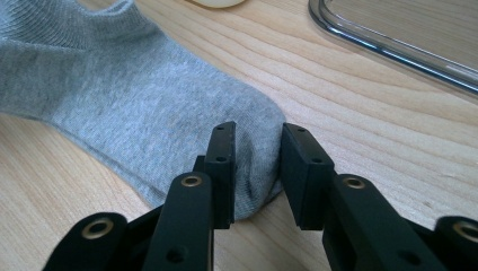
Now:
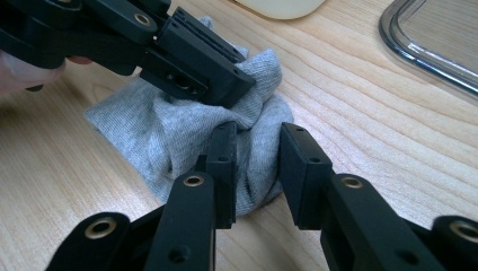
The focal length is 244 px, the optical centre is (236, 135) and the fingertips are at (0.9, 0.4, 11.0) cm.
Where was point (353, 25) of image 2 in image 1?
[287, 6]
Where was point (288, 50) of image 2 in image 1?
[227, 35]
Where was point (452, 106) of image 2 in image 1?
[372, 70]
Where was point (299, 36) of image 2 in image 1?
[237, 21]
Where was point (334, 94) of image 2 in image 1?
[268, 70]
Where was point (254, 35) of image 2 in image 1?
[196, 25]
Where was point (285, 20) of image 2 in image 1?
[224, 8]
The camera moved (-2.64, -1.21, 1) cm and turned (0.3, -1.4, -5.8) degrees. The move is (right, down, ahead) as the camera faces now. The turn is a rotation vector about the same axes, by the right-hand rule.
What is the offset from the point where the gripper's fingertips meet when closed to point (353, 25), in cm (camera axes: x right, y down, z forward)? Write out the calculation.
In image 1: (287, 6)
Lens distortion: small
With the camera's turn undone = (287, 6) rotated by (-0.3, 1.4, 5.8) degrees = (306, 13)
Shift in x = 306 - 353 = -47 px
Pixels from centre = 306 - 236 = 70 px
Depth = (focal length * move right - pixels from centre * move ahead) / shift = (244 * (-2.64) - 70 * 1) / (-47) = (-644.16 - 70) / (-47) = -714.16 / (-47) = 15.2 cm
Right of the camera = (x - centre x) * depth / focal length = (353 - 236) * 15.2 / 244 = 7.3 cm
Down from the camera = (y - centre y) * depth / focal length = (25 - 135) * 15.2 / 244 = -6.9 cm
Offset = (right, down, depth) - fingertips = (7.3, -6.9, 15.2) - (0.9, 0.4, 11.0) = (6.4, -7.3, 4.2) cm
Is that point where the fingertips would close? no
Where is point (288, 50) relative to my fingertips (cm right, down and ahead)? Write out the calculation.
In image 1: (227, 35)
Lens distortion: small
With the camera's turn undone = (227, 35) rotated by (-0.3, 1.4, 5.8) degrees = (243, 36)
Shift in x = 243 - 288 = -45 px
Pixels from centre = 243 - 236 = 7 px
Depth = (focal length * move right - pixels from centre * move ahead) / shift = (244 * (-2.64) - 7 * 1) / (-45) = (-644.16 - 7) / (-45) = -651.16 / (-45) = 14.5 cm
Right of the camera = (x - centre x) * depth / focal length = (288 - 236) * 14.5 / 244 = 3.1 cm
Down from the camera = (y - centre y) * depth / focal length = (50 - 135) * 14.5 / 244 = -5.1 cm
Offset = (right, down, depth) - fingertips = (3.1, -5.1, 14.5) - (0.9, 0.4, 11.0) = (2.2, -5.5, 3.5) cm
Is that point where the fingertips would close? no
